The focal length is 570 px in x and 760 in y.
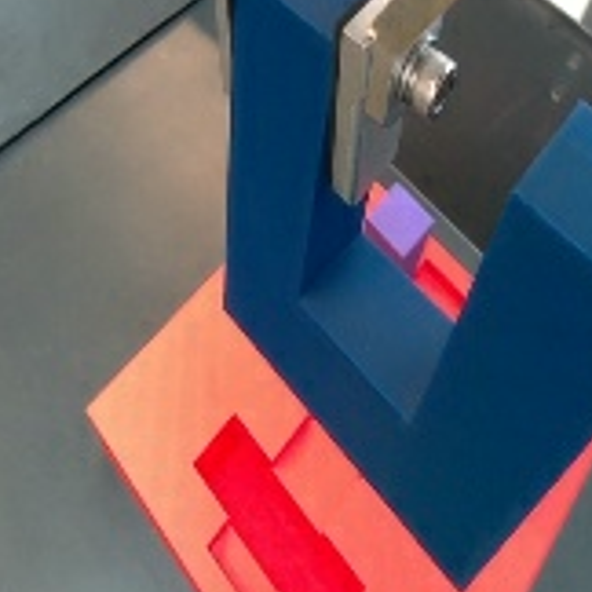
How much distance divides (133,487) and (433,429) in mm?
237

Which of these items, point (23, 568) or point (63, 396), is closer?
point (23, 568)

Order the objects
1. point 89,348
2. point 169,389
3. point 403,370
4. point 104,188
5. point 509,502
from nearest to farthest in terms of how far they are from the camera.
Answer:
1. point 509,502
2. point 403,370
3. point 169,389
4. point 89,348
5. point 104,188

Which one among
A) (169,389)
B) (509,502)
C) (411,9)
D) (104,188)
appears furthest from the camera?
(104,188)

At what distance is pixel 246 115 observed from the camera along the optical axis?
0.465 ft

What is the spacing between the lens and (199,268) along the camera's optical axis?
44.4 cm

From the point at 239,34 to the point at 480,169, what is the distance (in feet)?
1.168

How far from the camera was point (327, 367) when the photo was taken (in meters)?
0.167

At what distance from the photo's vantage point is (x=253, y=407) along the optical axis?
0.350m

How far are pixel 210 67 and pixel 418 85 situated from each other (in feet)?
1.462

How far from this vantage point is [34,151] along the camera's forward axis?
47.1 cm

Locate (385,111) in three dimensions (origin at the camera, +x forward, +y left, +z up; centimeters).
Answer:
(11.3, -1.8, 2.8)

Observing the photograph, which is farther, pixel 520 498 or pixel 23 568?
pixel 23 568

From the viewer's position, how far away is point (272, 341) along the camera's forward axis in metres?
0.181

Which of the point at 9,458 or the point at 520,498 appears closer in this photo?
the point at 520,498

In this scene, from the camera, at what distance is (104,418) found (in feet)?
1.113

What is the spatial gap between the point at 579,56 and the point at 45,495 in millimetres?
410

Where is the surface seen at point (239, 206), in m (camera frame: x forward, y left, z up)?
(0.161, 0.016, 0.019)

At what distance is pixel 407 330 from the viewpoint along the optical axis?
0.165 m

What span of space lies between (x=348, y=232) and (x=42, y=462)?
0.975 feet

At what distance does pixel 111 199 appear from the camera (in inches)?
18.11

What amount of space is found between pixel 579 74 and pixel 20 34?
436 millimetres

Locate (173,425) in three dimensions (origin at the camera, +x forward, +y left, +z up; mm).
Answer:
(341, 73, -57)
